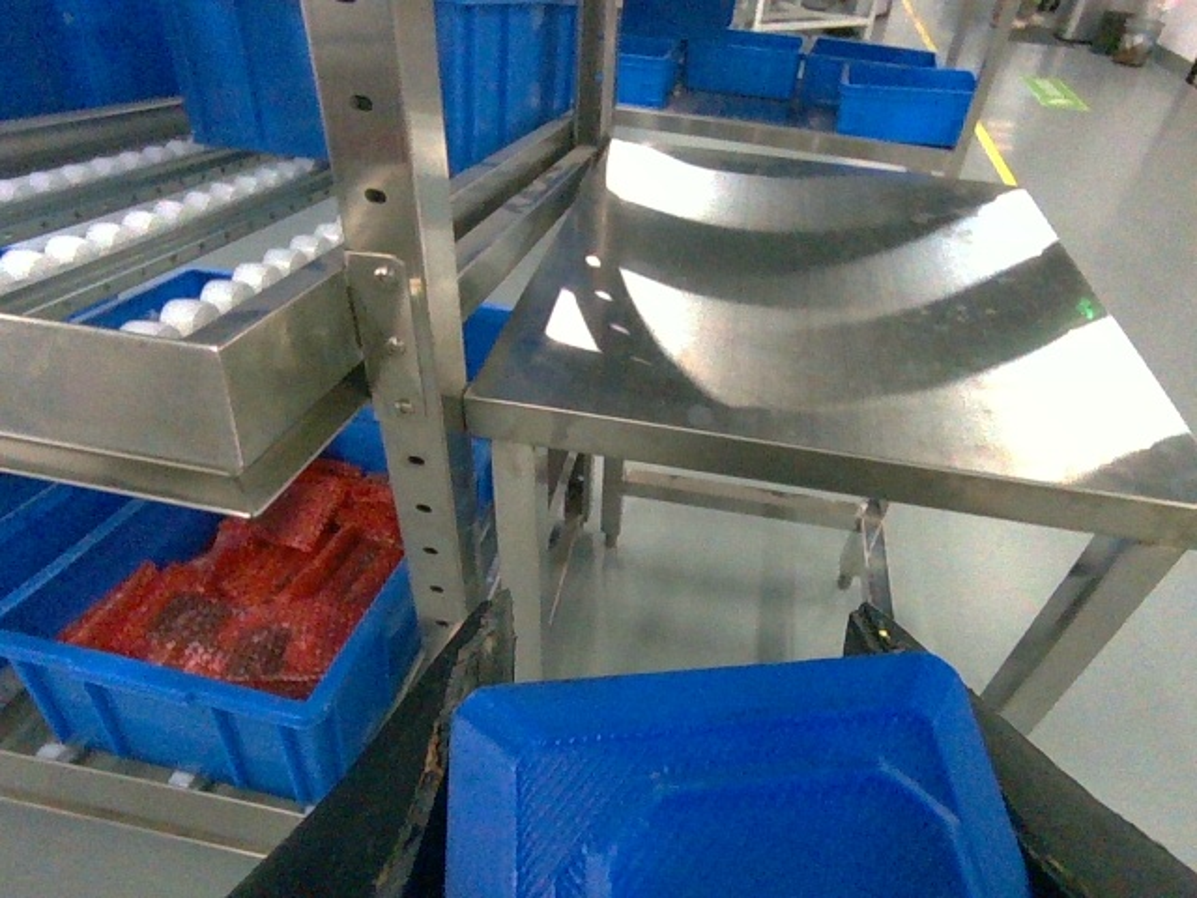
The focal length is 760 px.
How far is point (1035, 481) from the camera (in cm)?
51.9
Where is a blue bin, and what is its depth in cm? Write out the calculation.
Pixel: (816, 777)
Edges: (449, 776), (994, 776)
Size in the image = 994 - 449 = 545 px
True size ~ 4.6 cm
Depth = focal length * true size / size in the image = 760 * 4.6 / 545 = 6.4 cm
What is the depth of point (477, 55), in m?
0.75
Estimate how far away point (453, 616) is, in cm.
67.9
